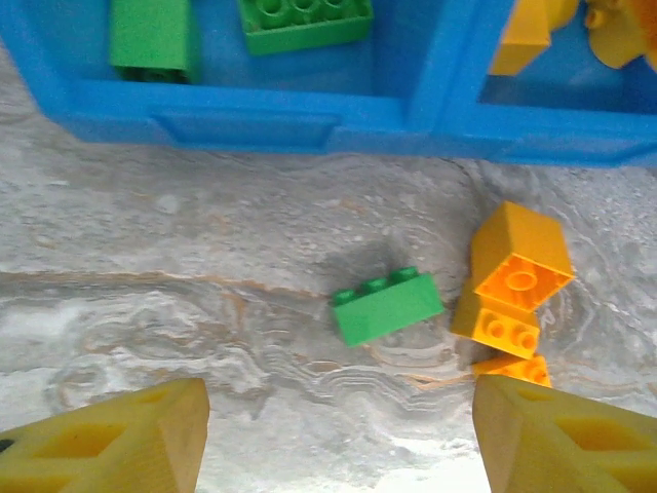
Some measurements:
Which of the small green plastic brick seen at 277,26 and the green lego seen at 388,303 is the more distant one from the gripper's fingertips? The small green plastic brick.
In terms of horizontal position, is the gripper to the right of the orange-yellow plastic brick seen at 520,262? Nope.
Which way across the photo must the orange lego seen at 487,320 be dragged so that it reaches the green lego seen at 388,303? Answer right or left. Left.
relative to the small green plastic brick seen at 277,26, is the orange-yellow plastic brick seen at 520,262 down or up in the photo Down.
